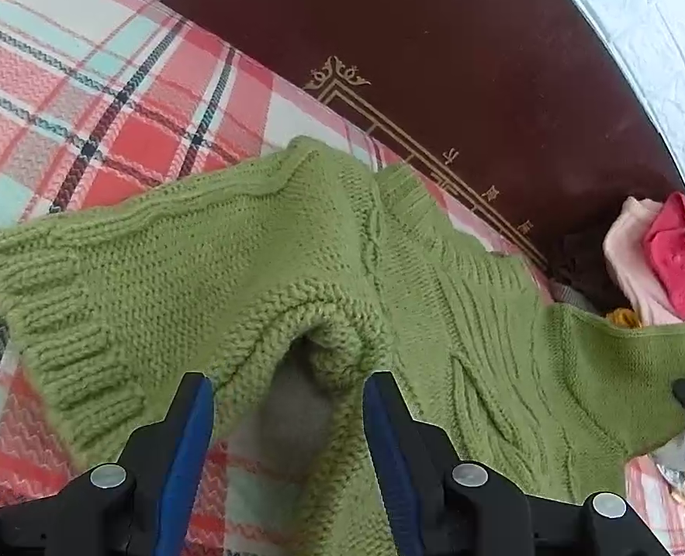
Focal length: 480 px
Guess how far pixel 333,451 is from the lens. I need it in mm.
166
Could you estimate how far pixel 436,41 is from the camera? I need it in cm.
39.1
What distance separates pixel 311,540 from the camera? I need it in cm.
14.8
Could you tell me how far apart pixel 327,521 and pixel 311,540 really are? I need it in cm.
0.9
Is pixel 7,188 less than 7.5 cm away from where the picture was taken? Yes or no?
No.
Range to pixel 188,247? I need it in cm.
19.2
